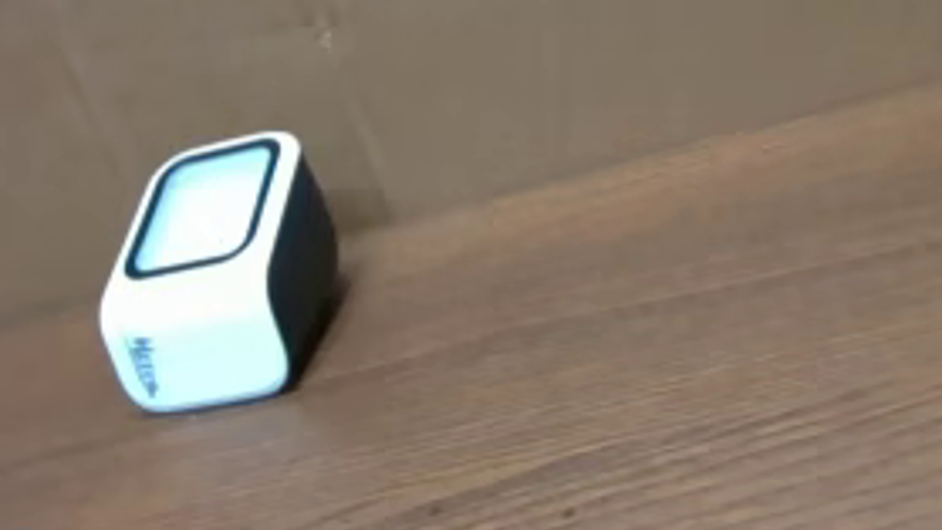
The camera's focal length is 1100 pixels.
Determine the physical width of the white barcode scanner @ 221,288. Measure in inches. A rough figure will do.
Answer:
Maybe 5 in.
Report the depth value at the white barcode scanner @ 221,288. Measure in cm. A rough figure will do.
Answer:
About 50 cm from the camera.
